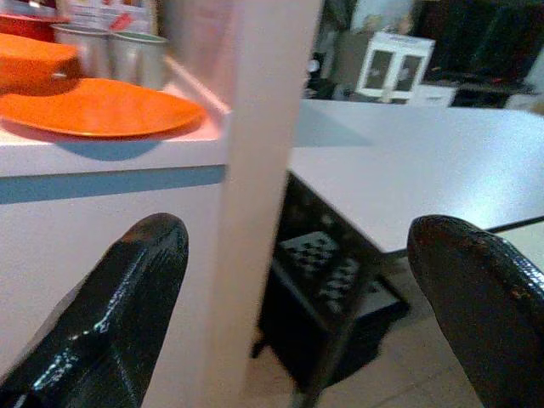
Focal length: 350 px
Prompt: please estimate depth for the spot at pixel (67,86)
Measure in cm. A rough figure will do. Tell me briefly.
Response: Estimated at 48 cm.

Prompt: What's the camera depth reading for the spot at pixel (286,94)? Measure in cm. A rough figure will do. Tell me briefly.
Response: Looks like 43 cm.

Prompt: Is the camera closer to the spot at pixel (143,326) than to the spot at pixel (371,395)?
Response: Yes

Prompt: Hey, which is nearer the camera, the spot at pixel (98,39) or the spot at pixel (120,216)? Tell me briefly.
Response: The spot at pixel (120,216) is closest.

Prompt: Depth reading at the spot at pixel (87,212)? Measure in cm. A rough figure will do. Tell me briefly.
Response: Looks like 41 cm.

